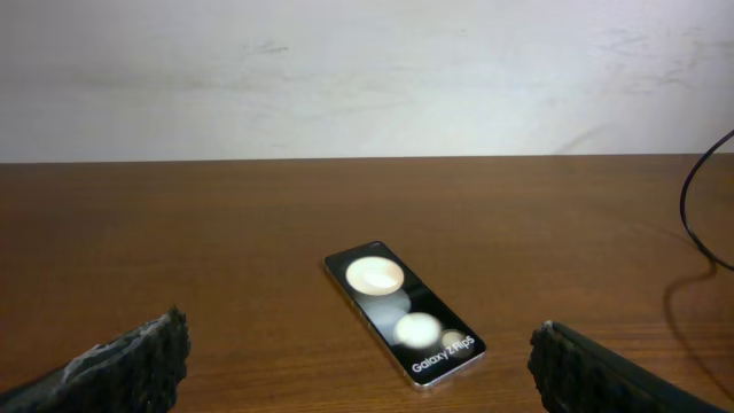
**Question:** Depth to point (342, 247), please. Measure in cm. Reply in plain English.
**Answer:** From the viewpoint of this photo, point (342, 247) is 41.0 centimeters away.

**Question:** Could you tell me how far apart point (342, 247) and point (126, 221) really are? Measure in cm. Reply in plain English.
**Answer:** Point (126, 221) lies at a distance from point (342, 247) of about 25.8 centimeters.

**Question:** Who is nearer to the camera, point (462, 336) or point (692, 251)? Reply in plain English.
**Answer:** Out of point (462, 336) and point (692, 251), closest to the camera is point (462, 336).

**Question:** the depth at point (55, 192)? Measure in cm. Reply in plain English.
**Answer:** From the viewpoint of this photo, point (55, 192) is 48.8 centimeters away.

